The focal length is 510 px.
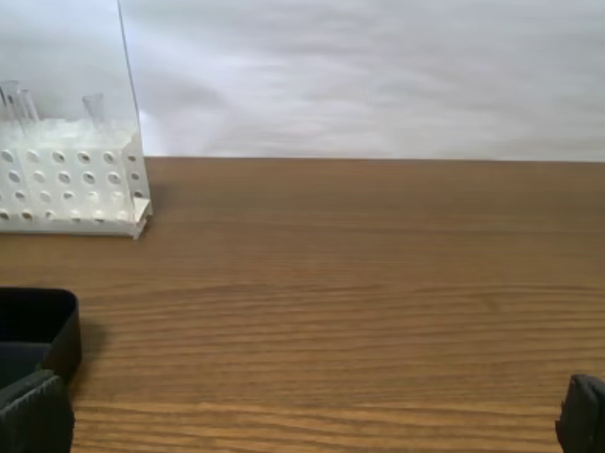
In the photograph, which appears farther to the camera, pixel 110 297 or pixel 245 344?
pixel 110 297

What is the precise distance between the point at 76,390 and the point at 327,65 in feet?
1.390

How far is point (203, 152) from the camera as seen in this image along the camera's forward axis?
632 millimetres

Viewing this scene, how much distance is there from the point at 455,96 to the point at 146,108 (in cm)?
36.4

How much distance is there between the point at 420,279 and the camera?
0.416m

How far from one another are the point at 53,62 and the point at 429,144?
446 mm

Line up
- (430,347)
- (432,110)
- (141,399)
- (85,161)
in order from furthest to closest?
(432,110)
(85,161)
(430,347)
(141,399)

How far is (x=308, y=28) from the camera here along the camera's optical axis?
55.8cm

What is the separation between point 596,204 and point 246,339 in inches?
16.02

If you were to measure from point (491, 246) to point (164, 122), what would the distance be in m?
0.398

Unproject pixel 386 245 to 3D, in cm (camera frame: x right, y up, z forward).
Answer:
(7.7, -1.7, 46.1)

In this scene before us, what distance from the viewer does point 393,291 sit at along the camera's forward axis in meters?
0.401

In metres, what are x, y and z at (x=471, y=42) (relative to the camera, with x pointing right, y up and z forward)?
(0.186, 0.203, 0.560)

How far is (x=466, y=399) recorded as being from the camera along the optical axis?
1.005 feet

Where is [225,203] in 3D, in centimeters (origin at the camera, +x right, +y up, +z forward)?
(-8.0, 2.3, 52.7)

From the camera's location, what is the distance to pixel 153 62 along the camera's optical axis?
22.83 inches

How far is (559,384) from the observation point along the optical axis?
0.316 meters

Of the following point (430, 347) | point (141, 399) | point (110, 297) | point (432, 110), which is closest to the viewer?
point (141, 399)

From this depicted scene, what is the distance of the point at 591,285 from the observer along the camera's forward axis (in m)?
0.407

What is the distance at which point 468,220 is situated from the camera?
0.500 metres

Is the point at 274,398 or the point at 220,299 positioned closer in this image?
the point at 274,398

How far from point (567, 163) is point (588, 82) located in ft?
0.318

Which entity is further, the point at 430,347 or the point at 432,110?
the point at 432,110
